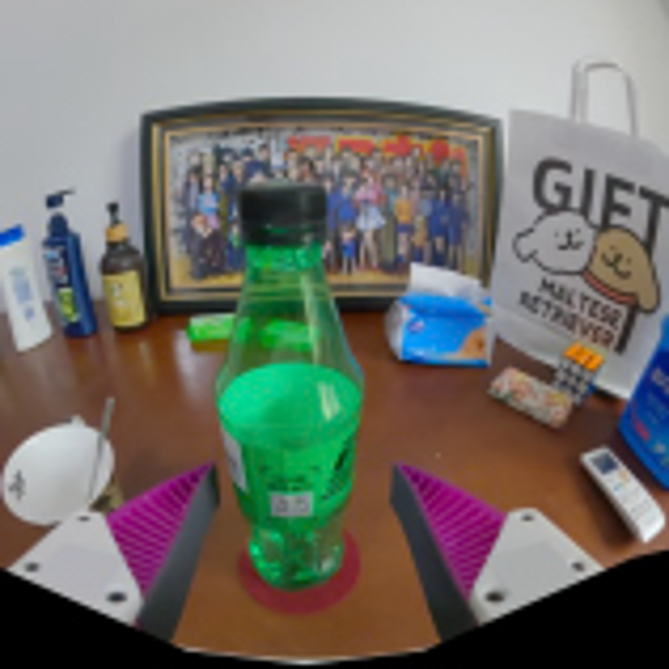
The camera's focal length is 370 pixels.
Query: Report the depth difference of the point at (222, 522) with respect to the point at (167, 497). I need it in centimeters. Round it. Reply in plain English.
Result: by 15 cm
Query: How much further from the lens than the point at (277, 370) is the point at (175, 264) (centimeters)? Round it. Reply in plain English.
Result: The point at (175, 264) is 45 cm farther back.
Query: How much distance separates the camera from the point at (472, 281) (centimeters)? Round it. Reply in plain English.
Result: Somewhere near 47 cm.
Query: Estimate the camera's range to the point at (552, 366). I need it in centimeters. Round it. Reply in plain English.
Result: 48 cm from the camera.
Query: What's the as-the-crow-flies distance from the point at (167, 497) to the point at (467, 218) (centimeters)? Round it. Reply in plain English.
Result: About 63 cm apart.
